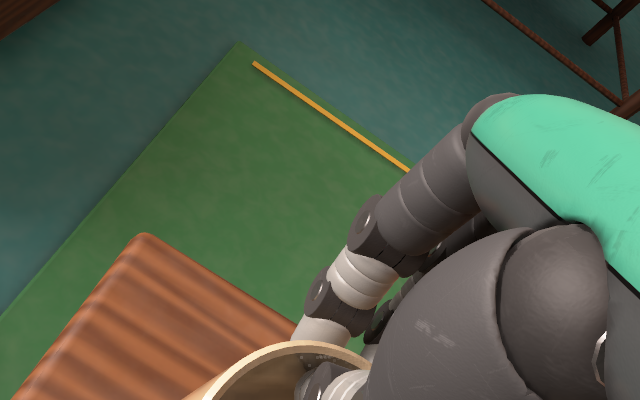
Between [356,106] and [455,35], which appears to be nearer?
[356,106]

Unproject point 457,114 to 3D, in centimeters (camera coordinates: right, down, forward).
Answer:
(46.8, -29.1, 201.9)

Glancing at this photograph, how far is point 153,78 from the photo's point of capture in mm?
1410

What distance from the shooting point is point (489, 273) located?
0.322 ft

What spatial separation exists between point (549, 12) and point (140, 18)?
2.279 meters

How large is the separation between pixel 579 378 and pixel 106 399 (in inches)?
17.67

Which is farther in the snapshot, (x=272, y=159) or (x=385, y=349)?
(x=272, y=159)

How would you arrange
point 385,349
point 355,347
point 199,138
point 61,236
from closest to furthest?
point 385,349 → point 61,236 → point 355,347 → point 199,138

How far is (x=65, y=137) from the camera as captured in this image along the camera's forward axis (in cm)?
120.1

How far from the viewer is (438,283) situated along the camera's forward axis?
107mm

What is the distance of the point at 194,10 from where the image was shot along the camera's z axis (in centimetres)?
162.3

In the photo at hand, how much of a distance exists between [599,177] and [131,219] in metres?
1.130

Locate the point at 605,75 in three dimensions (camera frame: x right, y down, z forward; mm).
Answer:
(1411, -615, 2931)

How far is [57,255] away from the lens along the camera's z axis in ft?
3.405

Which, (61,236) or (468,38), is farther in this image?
(468,38)

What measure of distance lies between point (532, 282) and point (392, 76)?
1.910 meters

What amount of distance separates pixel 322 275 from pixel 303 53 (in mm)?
1622

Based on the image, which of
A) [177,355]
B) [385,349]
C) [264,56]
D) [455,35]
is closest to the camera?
[385,349]

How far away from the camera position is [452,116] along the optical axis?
78.58 inches

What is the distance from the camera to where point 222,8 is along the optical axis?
1690 millimetres

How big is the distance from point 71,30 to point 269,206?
61.1 cm

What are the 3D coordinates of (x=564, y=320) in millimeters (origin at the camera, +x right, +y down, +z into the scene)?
(36, 18, 87)

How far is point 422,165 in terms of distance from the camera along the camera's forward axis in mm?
173
